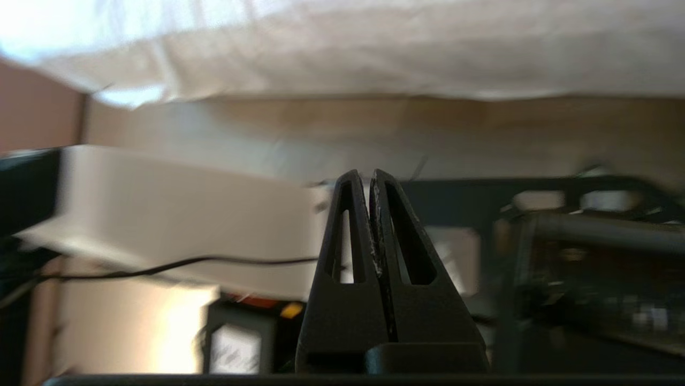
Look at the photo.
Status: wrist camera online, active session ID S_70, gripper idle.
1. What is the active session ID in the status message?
S_70
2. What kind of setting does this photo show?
A cluttered indoor space
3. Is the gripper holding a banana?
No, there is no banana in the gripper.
4. What is the Euclidean distance between the surface at (50,207) and the hanging sheet at (375,47)? [millimetres]
approx 386 mm
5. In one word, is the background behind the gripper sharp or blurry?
Blurry
